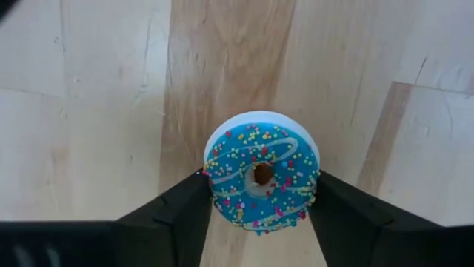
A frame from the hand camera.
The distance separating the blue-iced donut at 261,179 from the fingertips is 1.6 centimeters.
